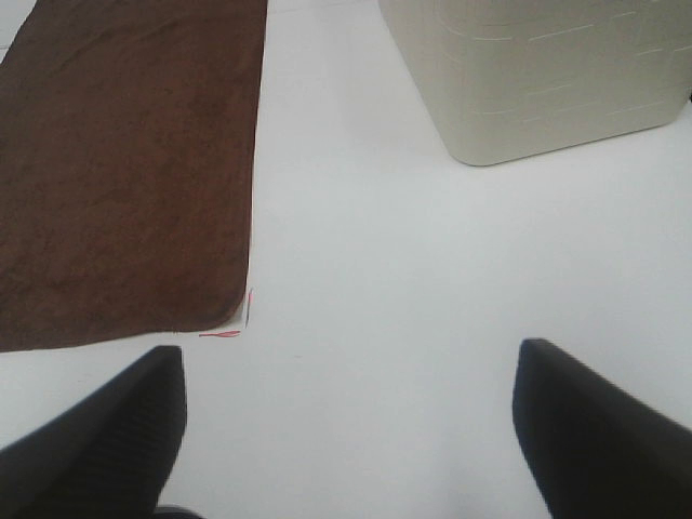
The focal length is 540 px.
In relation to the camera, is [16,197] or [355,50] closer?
[16,197]

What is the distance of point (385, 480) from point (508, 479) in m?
0.074

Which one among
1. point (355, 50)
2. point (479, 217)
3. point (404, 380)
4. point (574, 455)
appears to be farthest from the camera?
point (355, 50)

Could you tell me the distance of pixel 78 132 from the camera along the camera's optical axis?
0.561 m

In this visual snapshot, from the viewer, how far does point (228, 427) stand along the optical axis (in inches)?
14.34

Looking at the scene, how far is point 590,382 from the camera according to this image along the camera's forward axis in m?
0.097

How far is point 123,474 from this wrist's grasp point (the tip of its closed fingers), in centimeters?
4.8

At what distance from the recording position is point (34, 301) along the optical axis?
437 mm

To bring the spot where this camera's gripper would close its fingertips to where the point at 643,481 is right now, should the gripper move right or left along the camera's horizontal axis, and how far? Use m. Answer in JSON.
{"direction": "right", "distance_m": 0.040}

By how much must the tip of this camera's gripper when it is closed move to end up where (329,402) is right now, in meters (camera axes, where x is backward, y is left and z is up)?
(-0.247, 0.012, -0.078)

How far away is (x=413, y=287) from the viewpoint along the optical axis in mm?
416

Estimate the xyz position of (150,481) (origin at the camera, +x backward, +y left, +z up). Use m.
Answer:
(-0.100, 0.036, -0.044)

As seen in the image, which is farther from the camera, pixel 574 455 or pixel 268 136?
pixel 268 136

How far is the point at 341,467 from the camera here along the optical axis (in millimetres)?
341

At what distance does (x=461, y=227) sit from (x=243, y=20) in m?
0.404

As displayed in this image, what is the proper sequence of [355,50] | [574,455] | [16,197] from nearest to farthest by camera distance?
[574,455] → [16,197] → [355,50]

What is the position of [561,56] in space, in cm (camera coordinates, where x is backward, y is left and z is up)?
(-38.2, -15.1, 12.9)

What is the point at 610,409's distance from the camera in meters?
0.087

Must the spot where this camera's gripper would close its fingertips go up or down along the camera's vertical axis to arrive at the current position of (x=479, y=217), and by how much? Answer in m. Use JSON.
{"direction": "up", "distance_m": 0.050}

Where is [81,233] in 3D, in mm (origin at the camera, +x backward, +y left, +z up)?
(-477, 231, 7)

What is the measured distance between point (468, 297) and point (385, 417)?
0.110 metres

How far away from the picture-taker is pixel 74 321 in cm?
42.4

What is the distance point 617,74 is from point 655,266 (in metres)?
0.146

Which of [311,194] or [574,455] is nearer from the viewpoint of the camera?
[574,455]

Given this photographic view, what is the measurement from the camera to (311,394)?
0.372m

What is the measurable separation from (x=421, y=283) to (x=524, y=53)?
0.179 meters
